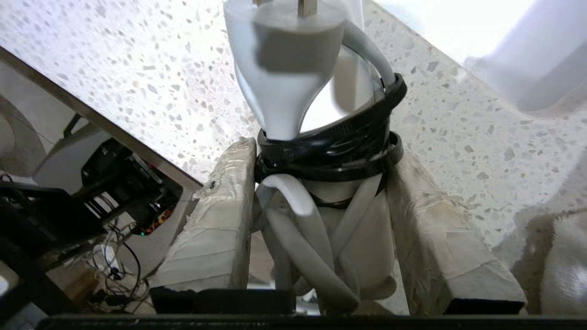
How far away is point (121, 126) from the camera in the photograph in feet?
0.576

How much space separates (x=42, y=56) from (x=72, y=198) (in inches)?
28.22

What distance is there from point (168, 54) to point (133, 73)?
25mm

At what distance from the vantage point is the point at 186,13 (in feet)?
0.473

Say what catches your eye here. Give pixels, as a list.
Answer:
- handle (367, 248)
- plug (289, 69)

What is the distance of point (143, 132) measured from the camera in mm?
173

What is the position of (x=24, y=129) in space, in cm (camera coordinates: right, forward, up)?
(-109.6, 118.2, 15.2)

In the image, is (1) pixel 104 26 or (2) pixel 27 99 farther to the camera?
(2) pixel 27 99

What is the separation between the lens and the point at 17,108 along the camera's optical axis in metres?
1.180

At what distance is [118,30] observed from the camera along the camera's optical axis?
156mm

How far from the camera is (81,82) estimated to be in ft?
0.564

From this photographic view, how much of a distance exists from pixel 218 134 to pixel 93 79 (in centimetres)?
8.3

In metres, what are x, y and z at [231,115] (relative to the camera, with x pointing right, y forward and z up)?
(-0.033, 0.155, 0.027)

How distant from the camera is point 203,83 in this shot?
0.503ft

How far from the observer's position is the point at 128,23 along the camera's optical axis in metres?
0.153

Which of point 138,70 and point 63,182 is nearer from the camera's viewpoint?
point 138,70

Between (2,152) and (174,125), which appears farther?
(2,152)

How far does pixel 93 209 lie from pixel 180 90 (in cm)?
81.8
